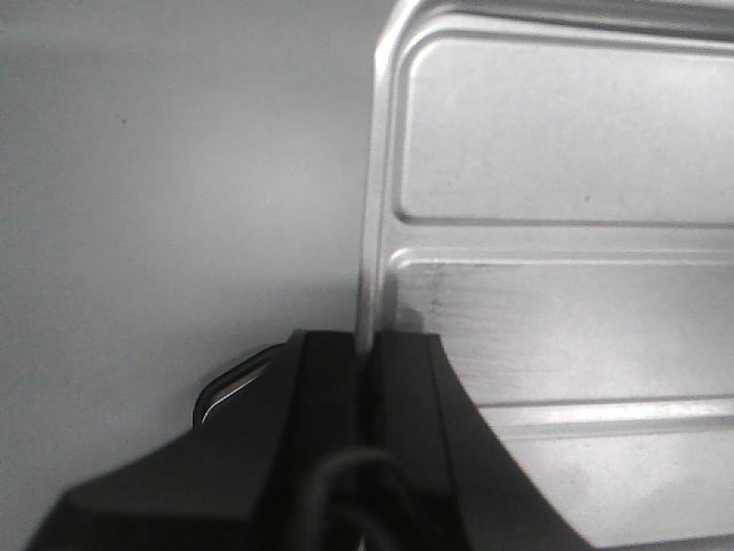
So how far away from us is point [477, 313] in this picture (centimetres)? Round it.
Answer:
Measured from the camera, point [477, 313] is 15 cm away.
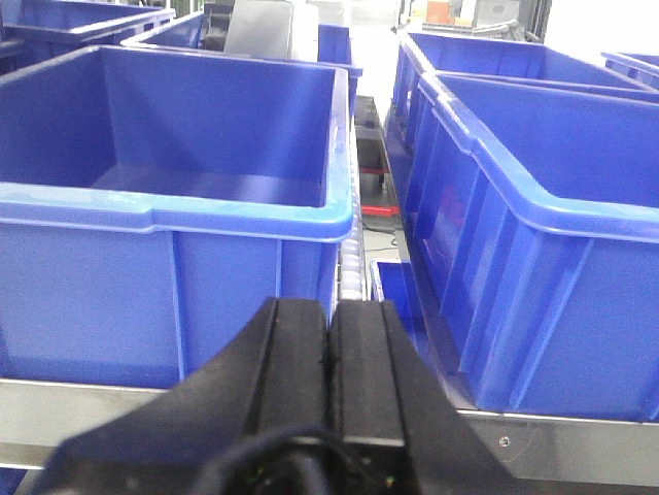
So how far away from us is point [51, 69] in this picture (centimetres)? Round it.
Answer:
Measured from the camera, point [51, 69] is 57 cm away.
